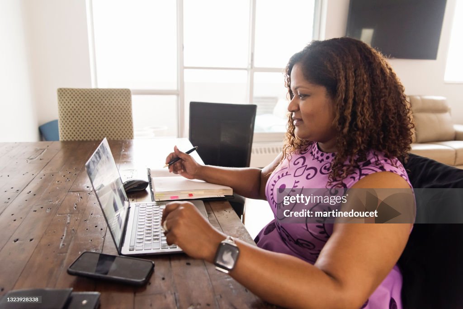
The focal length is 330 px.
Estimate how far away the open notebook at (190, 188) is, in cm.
118.1
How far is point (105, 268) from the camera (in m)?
0.725
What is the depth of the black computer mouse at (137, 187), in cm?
121.7
